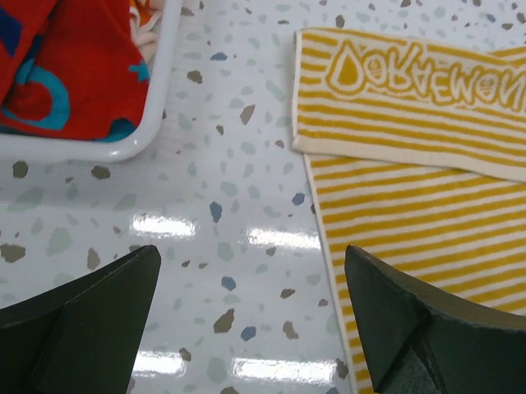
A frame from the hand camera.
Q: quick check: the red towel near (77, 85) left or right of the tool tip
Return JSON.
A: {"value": "left"}
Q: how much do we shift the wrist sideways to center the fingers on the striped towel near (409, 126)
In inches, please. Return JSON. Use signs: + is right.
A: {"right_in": 7.0}
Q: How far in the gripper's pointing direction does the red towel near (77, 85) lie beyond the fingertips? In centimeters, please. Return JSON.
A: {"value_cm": 20.1}
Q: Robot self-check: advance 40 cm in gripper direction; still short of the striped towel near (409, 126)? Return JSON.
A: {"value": false}
